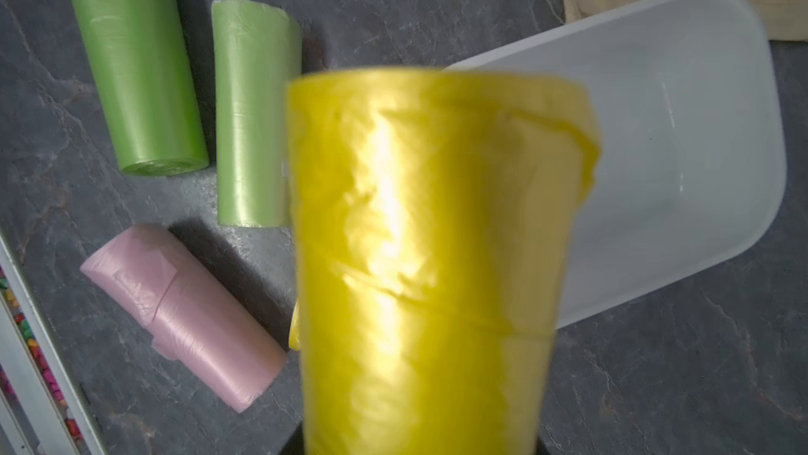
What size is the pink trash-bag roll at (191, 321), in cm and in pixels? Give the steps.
Real size ≈ 12.9 cm
Opposite edges: (112, 239), (261, 392)
Size in pixels = √((261 - 112)² + (392 - 239)²) = 214 px
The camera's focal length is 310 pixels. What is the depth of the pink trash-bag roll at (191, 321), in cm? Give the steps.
Depth = focal length · real size / size in pixels = 310 · 12.9 / 214 = 18.7 cm
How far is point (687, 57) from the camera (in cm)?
22.7
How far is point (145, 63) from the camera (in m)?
0.186
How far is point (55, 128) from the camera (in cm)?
21.9
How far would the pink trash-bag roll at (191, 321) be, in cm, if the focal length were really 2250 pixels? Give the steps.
Depth = focal length · real size / size in pixels = 2250 · 12.9 / 214 = 135.6 cm
